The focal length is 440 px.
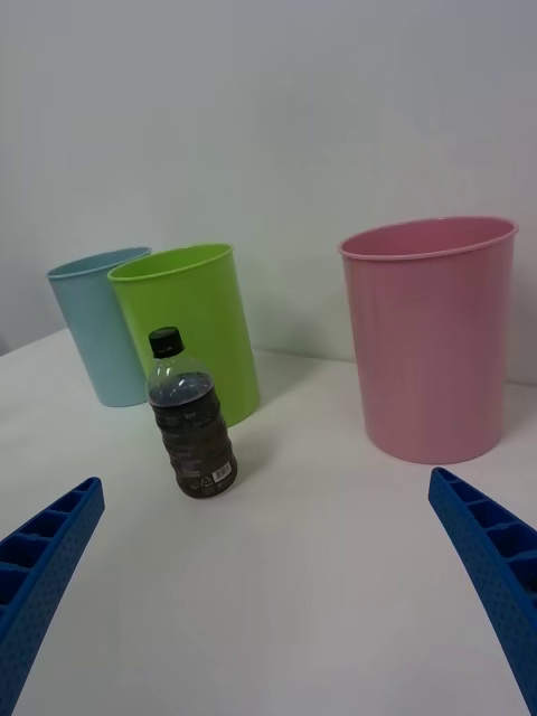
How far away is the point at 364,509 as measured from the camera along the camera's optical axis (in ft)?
1.370

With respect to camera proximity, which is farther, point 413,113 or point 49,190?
point 49,190

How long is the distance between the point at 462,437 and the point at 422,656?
0.682ft

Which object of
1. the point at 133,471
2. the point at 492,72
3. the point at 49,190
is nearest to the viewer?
the point at 492,72

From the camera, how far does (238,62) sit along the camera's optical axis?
1.920ft

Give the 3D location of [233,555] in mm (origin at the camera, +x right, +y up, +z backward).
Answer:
(-28, -175, -396)

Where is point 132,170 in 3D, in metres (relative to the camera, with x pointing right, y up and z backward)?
(-0.236, 0.344, -0.787)

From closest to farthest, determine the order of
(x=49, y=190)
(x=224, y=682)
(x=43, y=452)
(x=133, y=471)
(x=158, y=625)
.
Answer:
(x=224, y=682), (x=158, y=625), (x=133, y=471), (x=43, y=452), (x=49, y=190)

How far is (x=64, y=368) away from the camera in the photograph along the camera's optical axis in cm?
91.9

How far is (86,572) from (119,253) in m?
0.509

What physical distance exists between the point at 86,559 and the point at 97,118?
0.732 metres

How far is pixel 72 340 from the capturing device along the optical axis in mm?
1087

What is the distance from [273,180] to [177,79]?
0.699 ft

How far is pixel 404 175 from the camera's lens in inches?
20.91

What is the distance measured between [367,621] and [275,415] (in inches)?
12.20

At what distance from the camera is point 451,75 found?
1.508 ft

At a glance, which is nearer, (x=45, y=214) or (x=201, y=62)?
(x=201, y=62)

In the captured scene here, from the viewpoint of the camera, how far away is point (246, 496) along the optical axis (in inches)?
18.27

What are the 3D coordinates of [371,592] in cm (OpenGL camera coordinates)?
(8.4, -17.9, -33.8)

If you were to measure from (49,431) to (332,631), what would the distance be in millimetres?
534

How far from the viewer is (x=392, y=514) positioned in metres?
0.405

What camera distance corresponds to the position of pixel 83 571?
0.411 metres

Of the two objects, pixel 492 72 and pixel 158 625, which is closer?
pixel 158 625
